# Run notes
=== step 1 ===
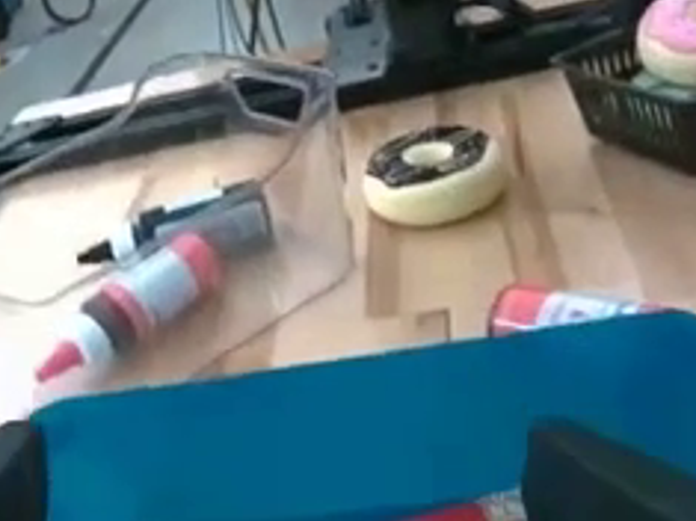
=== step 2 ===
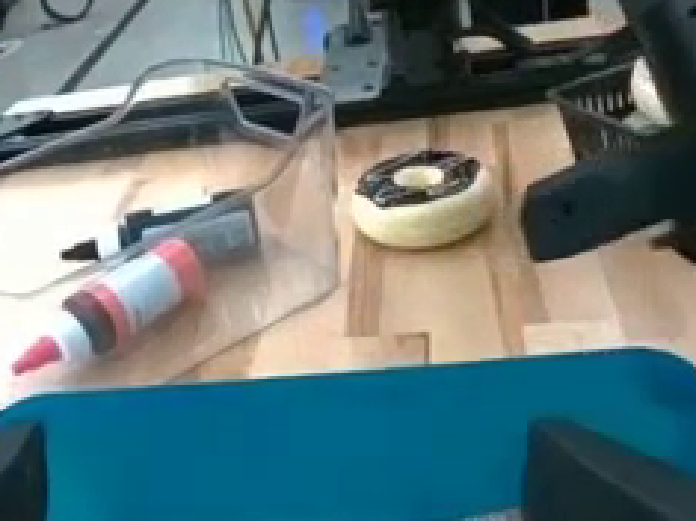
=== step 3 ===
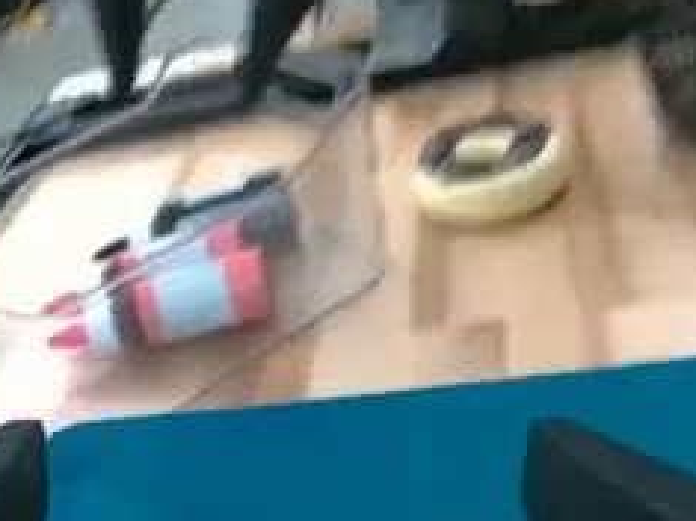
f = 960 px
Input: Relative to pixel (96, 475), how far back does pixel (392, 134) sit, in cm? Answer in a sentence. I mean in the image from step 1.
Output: Pixel (392, 134) sits deeper in the scene than pixel (96, 475), by 30.4cm.
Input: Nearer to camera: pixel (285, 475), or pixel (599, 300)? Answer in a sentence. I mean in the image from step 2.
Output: Comparing how far pixel (285, 475) and pixel (599, 300) are from the camera, the nearer is pixel (285, 475).
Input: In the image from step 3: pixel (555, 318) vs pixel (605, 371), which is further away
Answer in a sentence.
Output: From the camera's viewpoint, the farther of pixel (555, 318) and pixel (605, 371) is pixel (555, 318).
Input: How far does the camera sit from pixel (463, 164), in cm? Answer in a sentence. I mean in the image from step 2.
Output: Relative to the camera, pixel (463, 164) sits at a depth of 58.2cm.
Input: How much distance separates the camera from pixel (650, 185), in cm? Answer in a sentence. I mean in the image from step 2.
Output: Pixel (650, 185) lies at roughly 30.5cm from the camera.
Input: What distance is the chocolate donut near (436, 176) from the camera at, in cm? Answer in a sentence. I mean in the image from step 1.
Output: The estimated depth of the chocolate donut near (436, 176) from the camera is 55.0cm.
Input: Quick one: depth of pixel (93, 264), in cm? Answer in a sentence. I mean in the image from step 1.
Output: The camera is separated from pixel (93, 264) by 57.5cm.
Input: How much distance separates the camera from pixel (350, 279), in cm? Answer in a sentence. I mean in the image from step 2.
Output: From where the picture was taken, pixel (350, 279) is about 54.4cm away.
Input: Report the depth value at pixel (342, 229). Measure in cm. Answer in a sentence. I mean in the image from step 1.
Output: Pixel (342, 229) appears at a camera distance of 53.4cm.
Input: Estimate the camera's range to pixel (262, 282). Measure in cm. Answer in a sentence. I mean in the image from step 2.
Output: The camera is separated from pixel (262, 282) by 53.0cm.
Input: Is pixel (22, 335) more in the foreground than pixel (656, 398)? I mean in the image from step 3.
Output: No
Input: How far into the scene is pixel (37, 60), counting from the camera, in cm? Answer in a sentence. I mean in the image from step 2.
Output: Pixel (37, 60) sits 417.5cm from the camera.
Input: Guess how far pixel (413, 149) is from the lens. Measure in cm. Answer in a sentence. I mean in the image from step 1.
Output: From the lens, pixel (413, 149) is about 58.5cm away.
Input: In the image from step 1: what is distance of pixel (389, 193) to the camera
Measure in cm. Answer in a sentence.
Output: From the look of it, pixel (389, 193) is 55.6cm from the camera.
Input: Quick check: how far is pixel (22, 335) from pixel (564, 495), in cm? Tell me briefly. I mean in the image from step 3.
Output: Straight-line distance, pixel (22, 335) to pixel (564, 495): 48.2cm.
